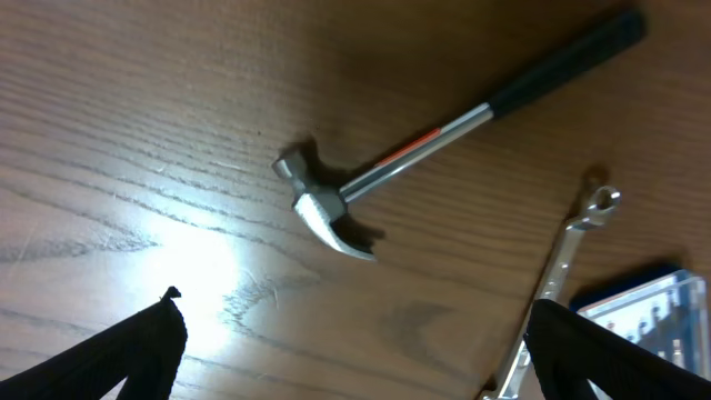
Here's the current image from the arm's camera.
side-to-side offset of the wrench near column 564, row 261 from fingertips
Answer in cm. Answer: right: 12.2 cm
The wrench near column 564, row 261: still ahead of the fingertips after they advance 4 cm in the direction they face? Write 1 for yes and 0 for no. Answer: 1
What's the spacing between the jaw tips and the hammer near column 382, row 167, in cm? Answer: ~9.7 cm
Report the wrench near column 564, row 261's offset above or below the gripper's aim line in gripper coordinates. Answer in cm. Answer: down: 4.8 cm
